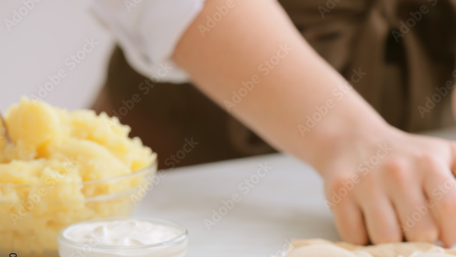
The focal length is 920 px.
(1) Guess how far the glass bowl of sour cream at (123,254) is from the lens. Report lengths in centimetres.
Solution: Approximately 65.4 centimetres.
